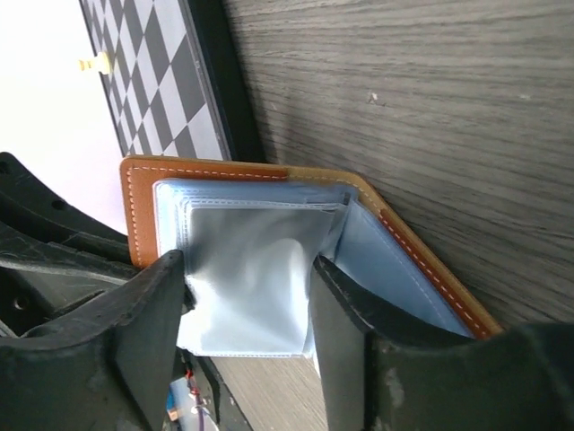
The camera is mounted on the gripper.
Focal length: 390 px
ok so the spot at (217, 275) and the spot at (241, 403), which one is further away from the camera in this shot the spot at (241, 403)
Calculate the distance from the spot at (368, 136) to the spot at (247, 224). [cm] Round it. ~5 centimetres
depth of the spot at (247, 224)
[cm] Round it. ~13 centimetres
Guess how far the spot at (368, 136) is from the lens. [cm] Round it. ~13 centimetres
